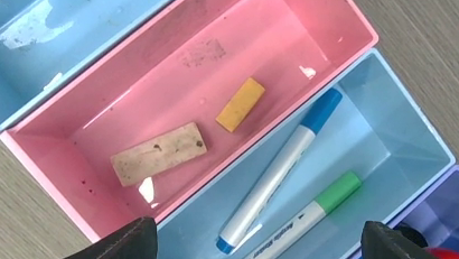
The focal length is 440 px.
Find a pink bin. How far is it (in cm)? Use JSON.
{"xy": [272, 19], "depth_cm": 27.4}
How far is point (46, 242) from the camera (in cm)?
26.7
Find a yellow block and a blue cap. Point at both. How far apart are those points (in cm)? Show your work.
Yellow block: at (243, 102), depth ≈ 25.2 cm
Blue cap: at (312, 119), depth ≈ 27.2 cm
Difference in the image plane ≈ 4.3 cm
Depth difference = 27.2 - 25.2 = 2.0 cm
Distance = √(difference in the image plane² + depth difference²) = √(4.3² + 2.0²) = 4.7 cm
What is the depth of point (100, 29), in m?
0.259
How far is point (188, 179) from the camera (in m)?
0.271
